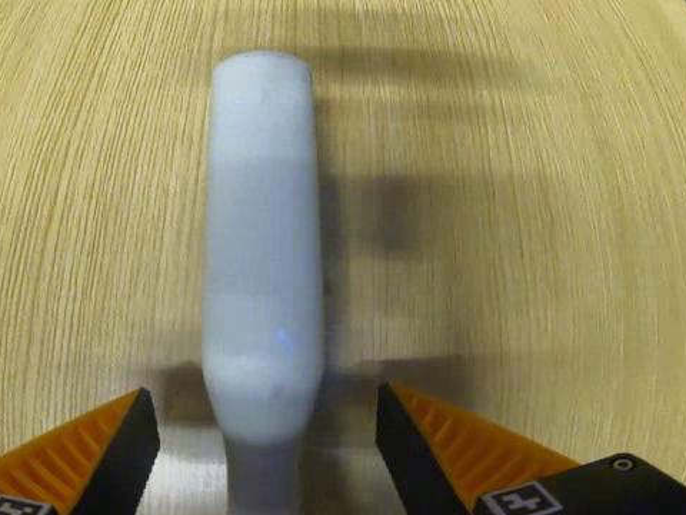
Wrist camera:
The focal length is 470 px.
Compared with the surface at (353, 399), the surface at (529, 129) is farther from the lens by 36 millimeters.
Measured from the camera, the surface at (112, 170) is 167 millimeters away.
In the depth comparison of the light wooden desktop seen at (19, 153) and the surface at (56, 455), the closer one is the surface at (56, 455).
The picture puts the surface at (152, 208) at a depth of 165 millimeters.
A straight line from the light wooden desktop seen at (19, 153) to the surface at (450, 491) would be 210 millimeters long.
